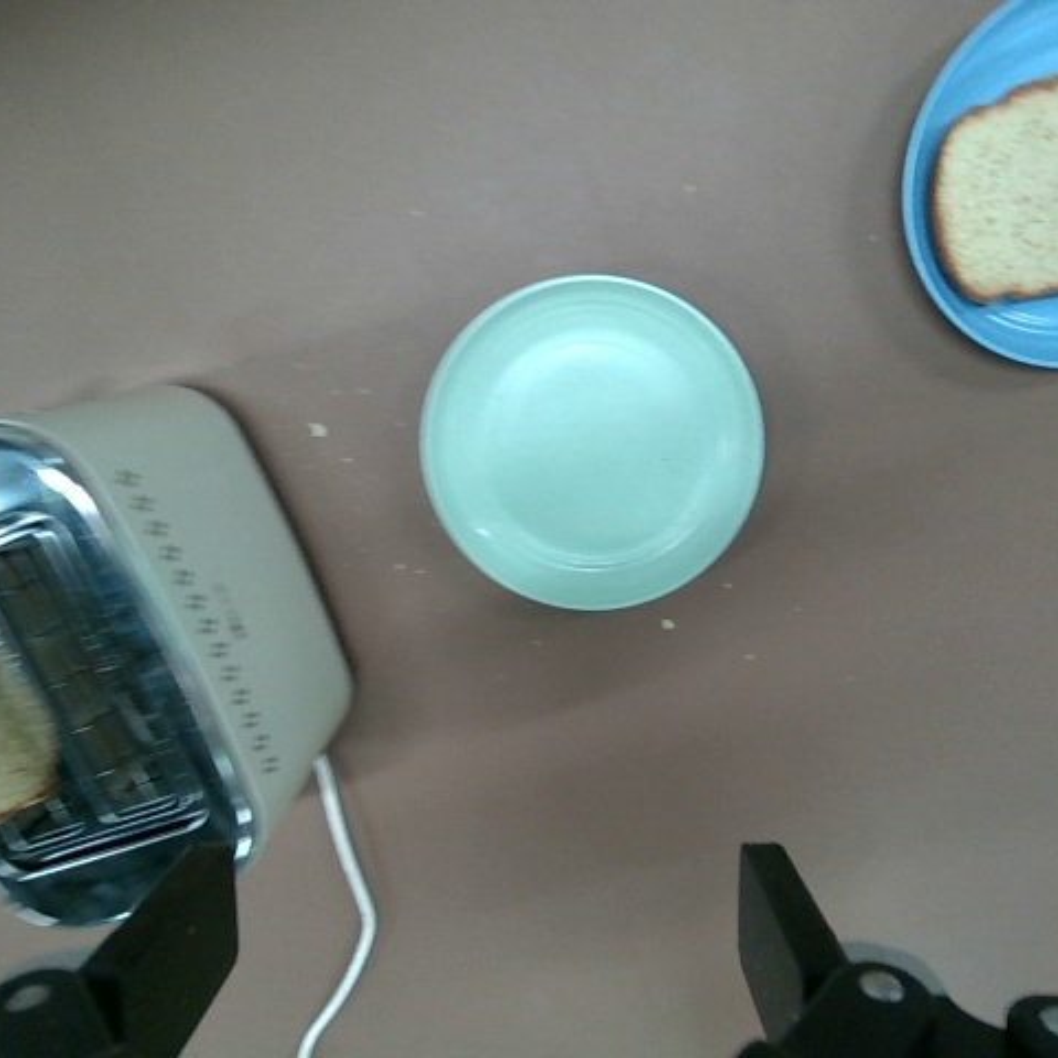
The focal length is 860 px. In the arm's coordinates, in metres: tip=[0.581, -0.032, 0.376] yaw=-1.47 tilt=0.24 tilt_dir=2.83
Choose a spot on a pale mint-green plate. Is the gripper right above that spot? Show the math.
Pale mint-green plate: at (594, 419)
Going straight down, the gripper lands at: (587, 457)
Gap right in the image ≈ 0.004 m
Gap up in the image ≈ 0.023 m
Image right, in the arm's axes = (cos(yaw), sin(yaw)) = (cos(-1.47), sin(-1.47)) = (0.101, -0.995)
Image up, in the arm's axes = (-sin(yaw), cos(yaw)) = (0.995, 0.101)
Move = gap right × image right + gap up × image up = 0.004 × (0.101, -0.995) + 0.023 × (0.995, 0.101) = (0.023, -0.002) m
New position = tip + move = (0.581, -0.032) + (0.023, -0.002) = (0.604, -0.034) m
Length of the move = √(0.023² + (-0.002)²) = 0.023 m
Lined up (within 0.02 m)? 0.023 ≥ 0.02, so no
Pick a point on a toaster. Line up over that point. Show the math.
Toaster: at (109, 541)
Going straight down, the gripper lands at: (587, 457)
Gap right in the image ≈ -0.200 m
Gap up in the image ≈ -0.001 m
Image right, in the arm's axes = (cos(yaw), sin(yaw)) = (cos(-1.47), sin(-1.47)) = (0.101, -0.995)
Image up, in the arm's axes = (-sin(yaw), cos(yaw)) = (0.995, 0.101)
Move = gap right × image right + gap up × image up = -0.200 × (0.101, -0.995) + (-0.001) × (0.995, 0.101) = (-0.021, 0.199) m
New position = tip + move = (0.581, -0.032) + (-0.021, 0.199) = (0.560, 0.167) m
Length of the move = √((-0.021)² + 0.199²) = 0.200 m
Lined up before moving (within 0.02 m)? 0.200 ≥ 0.02, so no
